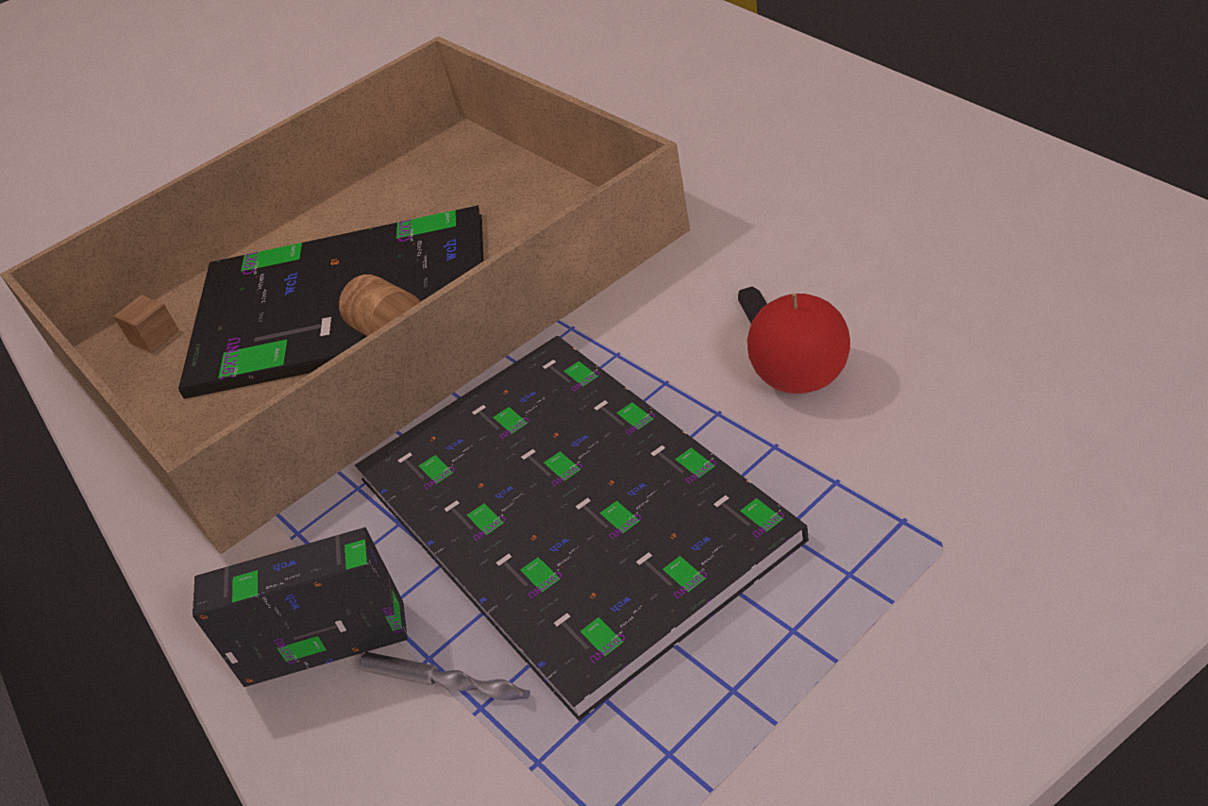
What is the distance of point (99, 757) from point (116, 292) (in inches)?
30.50

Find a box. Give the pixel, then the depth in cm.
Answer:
[300, 607], 60.1 cm

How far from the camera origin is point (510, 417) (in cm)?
72.9

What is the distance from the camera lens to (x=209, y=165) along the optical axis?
0.91 m

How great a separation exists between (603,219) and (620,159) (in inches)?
3.62

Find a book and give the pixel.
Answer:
[578, 519]

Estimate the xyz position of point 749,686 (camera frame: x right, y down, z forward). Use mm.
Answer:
(73, 142, 580)

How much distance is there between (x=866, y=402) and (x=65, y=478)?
1.49 m

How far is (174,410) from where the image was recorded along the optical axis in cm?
81.4

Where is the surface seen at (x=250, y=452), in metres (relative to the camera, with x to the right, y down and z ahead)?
(-0.210, 0.029, 0.690)

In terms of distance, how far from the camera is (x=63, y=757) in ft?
4.71

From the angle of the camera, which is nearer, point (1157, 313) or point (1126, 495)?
point (1126, 495)

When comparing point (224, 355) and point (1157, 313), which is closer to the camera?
point (1157, 313)

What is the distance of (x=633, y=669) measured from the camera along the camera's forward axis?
595mm

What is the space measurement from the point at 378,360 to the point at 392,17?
628mm

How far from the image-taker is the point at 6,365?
2.05m

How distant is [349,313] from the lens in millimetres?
792

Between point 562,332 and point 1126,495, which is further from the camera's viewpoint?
point 562,332

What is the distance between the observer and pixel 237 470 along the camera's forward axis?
0.69 m
